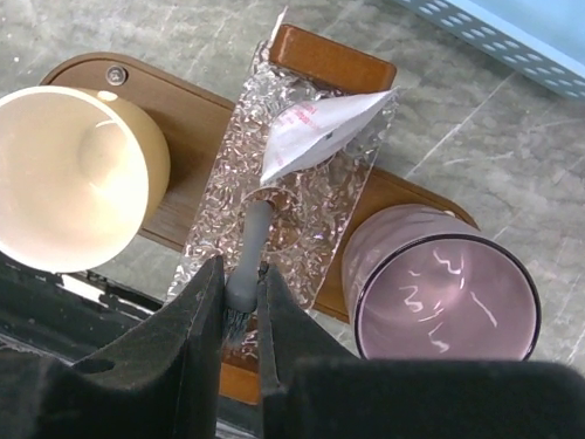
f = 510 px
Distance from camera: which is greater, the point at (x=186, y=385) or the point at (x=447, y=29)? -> the point at (x=447, y=29)
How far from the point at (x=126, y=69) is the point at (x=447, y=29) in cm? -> 20.0 cm
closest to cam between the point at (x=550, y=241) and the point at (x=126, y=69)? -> the point at (x=126, y=69)
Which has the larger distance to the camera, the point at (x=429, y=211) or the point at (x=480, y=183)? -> the point at (x=480, y=183)
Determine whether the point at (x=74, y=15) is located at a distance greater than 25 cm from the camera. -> yes
